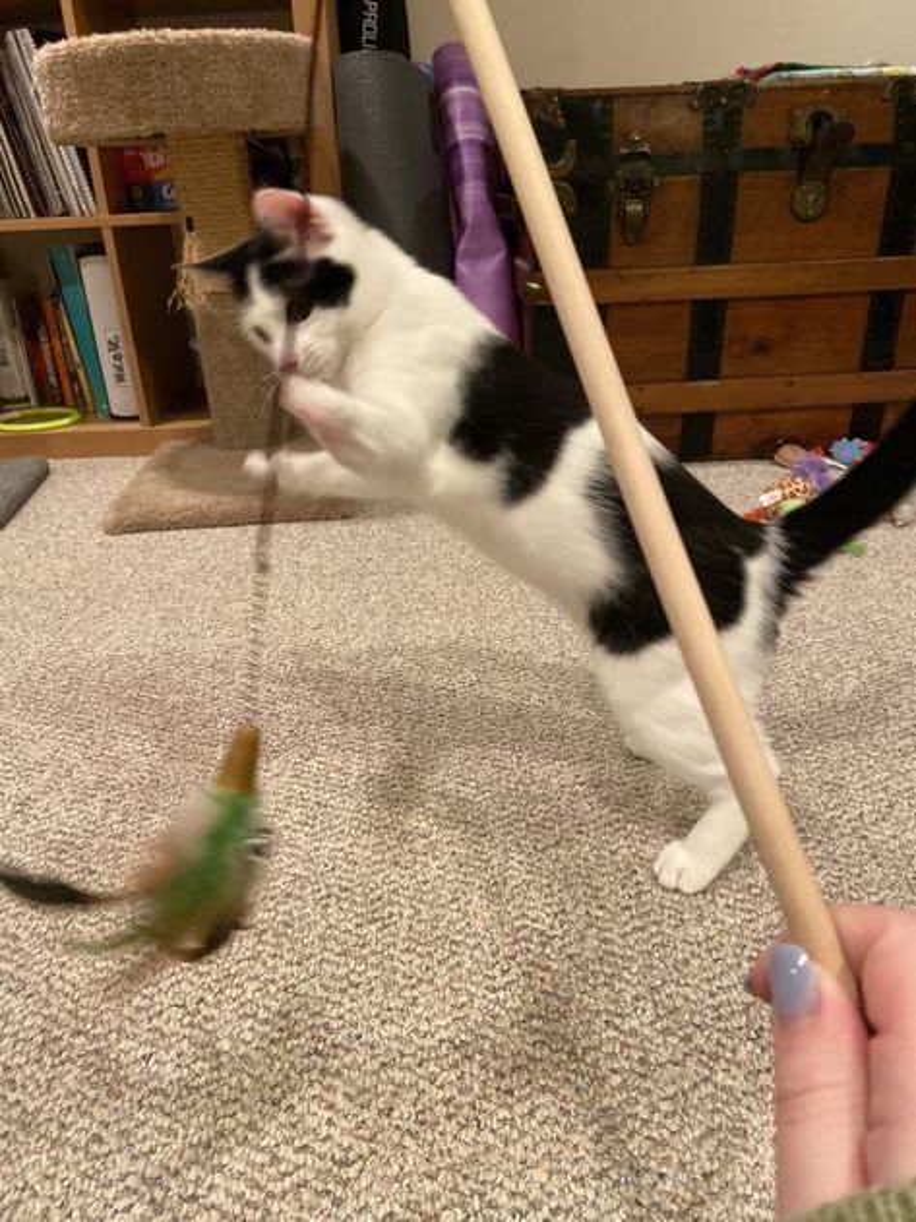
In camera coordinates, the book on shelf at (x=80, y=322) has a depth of 1.84 m.
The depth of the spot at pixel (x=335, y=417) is 0.94 m.
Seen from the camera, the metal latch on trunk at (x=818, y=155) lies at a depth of 1.53 m.
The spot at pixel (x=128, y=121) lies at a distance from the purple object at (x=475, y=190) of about 0.50 m.
